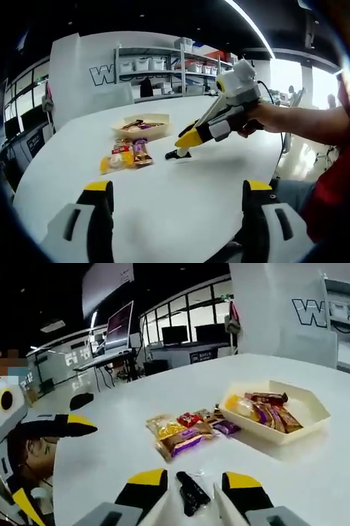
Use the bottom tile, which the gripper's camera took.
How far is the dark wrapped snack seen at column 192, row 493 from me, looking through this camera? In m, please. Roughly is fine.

0.12 meters

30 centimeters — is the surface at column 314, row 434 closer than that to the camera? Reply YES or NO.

YES

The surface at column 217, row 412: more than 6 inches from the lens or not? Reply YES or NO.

YES

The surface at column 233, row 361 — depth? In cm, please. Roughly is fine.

76 centimeters

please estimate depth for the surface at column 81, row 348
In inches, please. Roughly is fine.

185 inches

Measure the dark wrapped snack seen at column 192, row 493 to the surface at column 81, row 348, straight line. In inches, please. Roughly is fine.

240 inches

